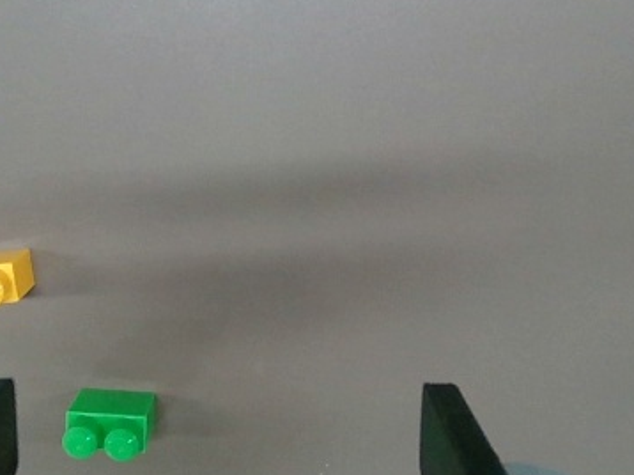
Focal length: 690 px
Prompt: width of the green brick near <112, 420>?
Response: 66 millimeters.

